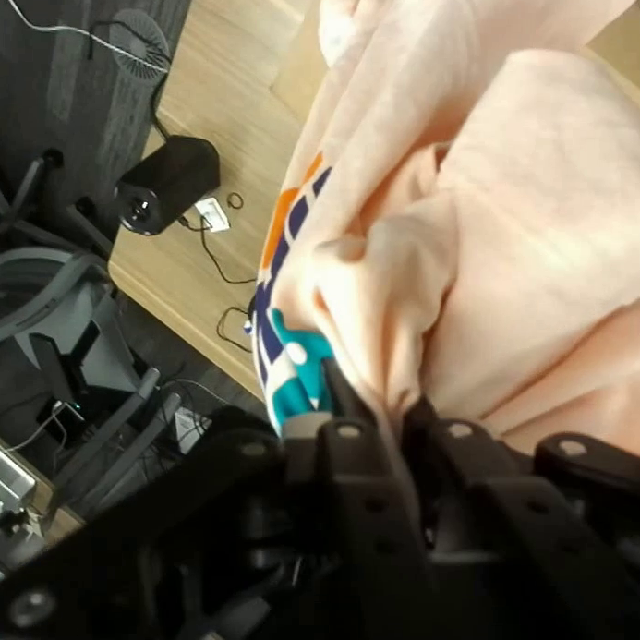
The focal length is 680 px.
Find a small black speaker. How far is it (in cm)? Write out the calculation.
Pixel: (172, 179)
Edge pixels: (120, 220), (214, 146)
Apparent size = √((214 − 120)² + (220 − 146)²) = 120 px
Physical size ≈ 19.9 cm
Distance = focal length × physical size / apparent size = 680 × 19.9 / 120 = 112.8 cm
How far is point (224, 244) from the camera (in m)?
1.27
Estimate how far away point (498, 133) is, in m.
0.16
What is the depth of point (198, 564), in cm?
10.6
